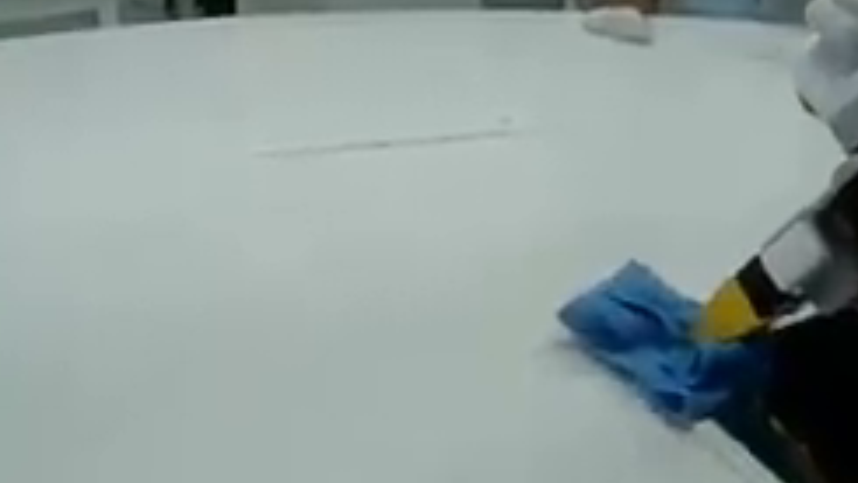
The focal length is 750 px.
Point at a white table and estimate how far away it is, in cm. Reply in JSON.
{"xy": [295, 344], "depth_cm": 41.0}
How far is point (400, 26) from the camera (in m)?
1.269
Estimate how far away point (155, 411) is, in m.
0.349
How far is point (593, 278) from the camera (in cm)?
49.2
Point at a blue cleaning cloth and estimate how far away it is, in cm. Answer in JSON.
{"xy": [642, 341], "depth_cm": 38.8}
